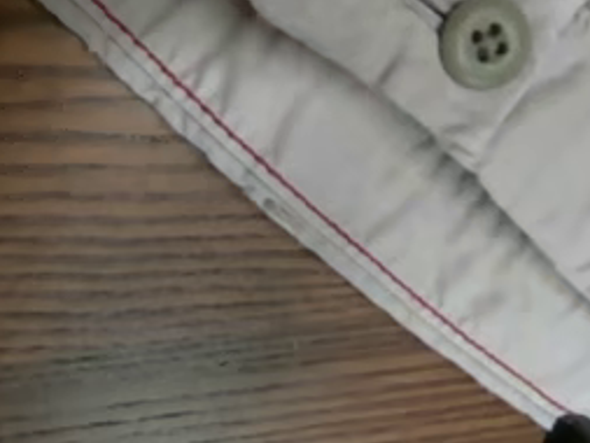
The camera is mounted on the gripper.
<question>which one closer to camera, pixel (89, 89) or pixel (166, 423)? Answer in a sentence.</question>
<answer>Depth-wise, of pixel (89, 89) and pixel (166, 423), the nearer is pixel (89, 89).</answer>
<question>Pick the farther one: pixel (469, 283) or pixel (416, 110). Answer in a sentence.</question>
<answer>Between pixel (469, 283) and pixel (416, 110), the more distant from the lens is pixel (469, 283).</answer>
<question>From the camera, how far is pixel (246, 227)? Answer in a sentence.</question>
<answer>Judging by eye, pixel (246, 227) is 6.1 inches from the camera.</answer>
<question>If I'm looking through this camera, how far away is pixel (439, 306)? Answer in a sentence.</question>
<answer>In camera coordinates, pixel (439, 306) has a depth of 6.9 inches.</answer>
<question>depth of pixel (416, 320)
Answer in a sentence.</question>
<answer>Looking through the camera, pixel (416, 320) is about 6.9 inches away.</answer>
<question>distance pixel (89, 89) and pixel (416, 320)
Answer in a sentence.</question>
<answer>Taking depth into account, pixel (89, 89) and pixel (416, 320) are 3.5 inches apart.</answer>
